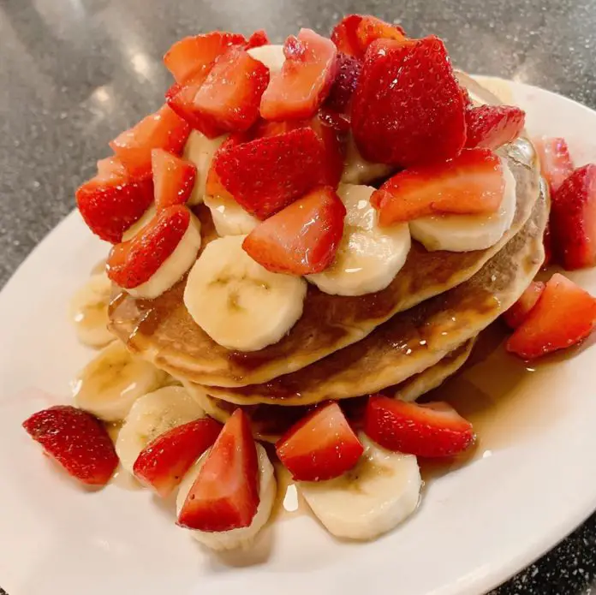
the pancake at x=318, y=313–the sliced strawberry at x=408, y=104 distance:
61 millimetres
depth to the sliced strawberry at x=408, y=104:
262 millimetres
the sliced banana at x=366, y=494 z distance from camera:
270 millimetres
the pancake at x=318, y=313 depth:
277 millimetres
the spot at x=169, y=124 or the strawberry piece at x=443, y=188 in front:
The strawberry piece at x=443, y=188
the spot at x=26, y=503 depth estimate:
296 millimetres
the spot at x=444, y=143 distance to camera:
265 millimetres
